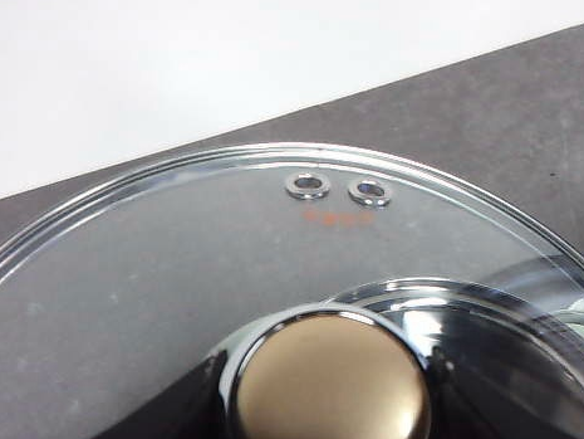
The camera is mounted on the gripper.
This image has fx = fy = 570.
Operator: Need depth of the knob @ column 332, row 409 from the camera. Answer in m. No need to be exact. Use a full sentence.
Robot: In this image, the depth of the knob @ column 332, row 409 is roughly 0.10 m.
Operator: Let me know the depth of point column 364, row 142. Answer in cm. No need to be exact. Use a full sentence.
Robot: The camera sees point column 364, row 142 at a depth of 77 cm.
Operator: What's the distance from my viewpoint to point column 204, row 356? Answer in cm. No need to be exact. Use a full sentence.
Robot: From where the picture was taken, point column 204, row 356 is about 15 cm away.
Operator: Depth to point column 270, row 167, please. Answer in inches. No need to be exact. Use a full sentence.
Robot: The z-distance from the camera to point column 270, row 167 is 8 in.
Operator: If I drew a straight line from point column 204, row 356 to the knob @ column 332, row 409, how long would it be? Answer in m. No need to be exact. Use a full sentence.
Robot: The vector from point column 204, row 356 to the knob @ column 332, row 409 has a length of 0.06 m.
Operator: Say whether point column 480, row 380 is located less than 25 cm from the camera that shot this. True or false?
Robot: True.
